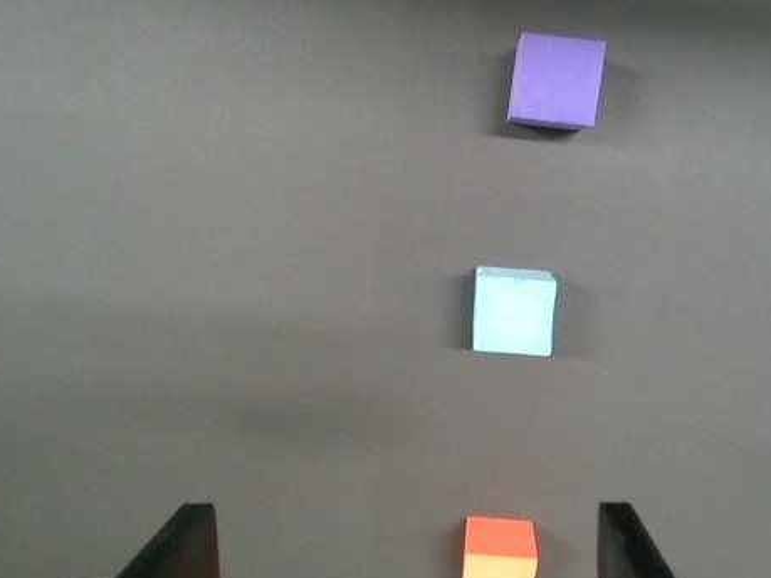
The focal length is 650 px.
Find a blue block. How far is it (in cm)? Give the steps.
Pixel: (513, 298)
Endpoints: (511, 354), (516, 270)
Apparent span = sqrt((516 - 511)^2 + (354 - 270)^2) = 84 px
Physical span: about 6.5 cm
Distance from the camera = focal length * physical span / apparent span = 650 * 6.5 / 84 = 50.3 cm
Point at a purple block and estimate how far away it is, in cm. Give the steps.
Pixel: (558, 68)
Endpoints: (550, 126), (562, 38)
Apparent span = sqrt((562 - 550)^2 + (126 - 38)^2) = 89 px
Physical span: about 6.2 cm
Distance from the camera = focal length * physical span / apparent span = 650 * 6.2 / 89 = 45.3 cm
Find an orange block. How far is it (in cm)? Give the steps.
Pixel: (498, 546)
Endpoints: (464, 568), (535, 572)
Apparent span = sqrt((535 - 464)^2 + (572 - 568)^2) = 71 px
Physical span: about 5.9 cm
Distance from the camera = focal length * physical span / apparent span = 650 * 5.9 / 71 = 54.0 cm
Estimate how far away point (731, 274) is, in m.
0.54
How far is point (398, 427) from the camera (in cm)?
58.7
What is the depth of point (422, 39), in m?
0.52
